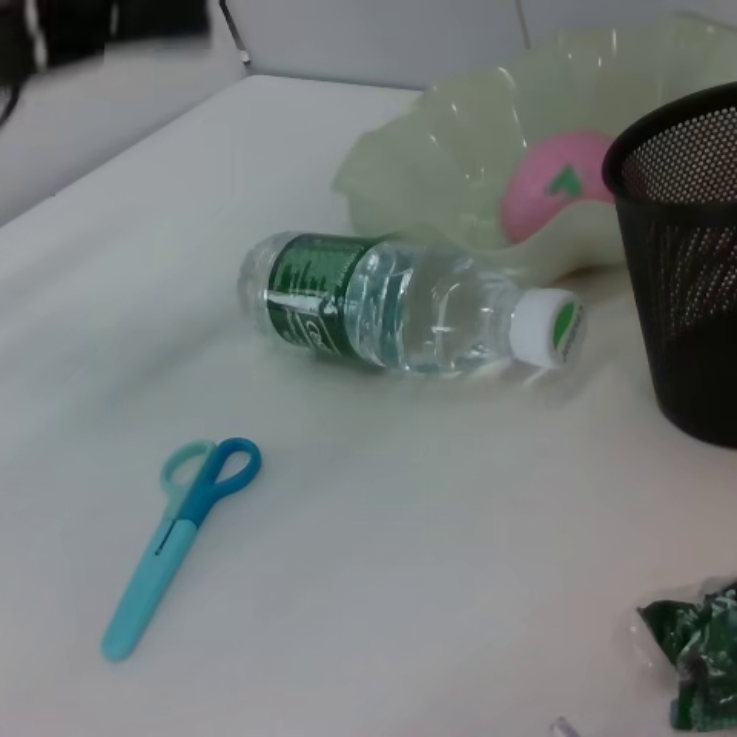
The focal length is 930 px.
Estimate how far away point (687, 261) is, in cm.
29.7
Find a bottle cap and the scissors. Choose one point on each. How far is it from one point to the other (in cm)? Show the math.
Bottle cap: at (550, 315), depth ≈ 37.2 cm
Scissors: at (192, 499), depth ≈ 42.5 cm
Gap in the image plane ≈ 16.7 cm
Depth gap = 42.5 − 37.2 = 5.3 cm
Straight-line distance = √(gap in the image plane² + depth gap²) = √(16.7² + 5.3²) = 17.5 cm
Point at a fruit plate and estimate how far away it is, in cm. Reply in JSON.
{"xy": [427, 175], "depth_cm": 54.4}
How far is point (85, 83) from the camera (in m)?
0.878
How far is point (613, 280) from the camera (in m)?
0.444
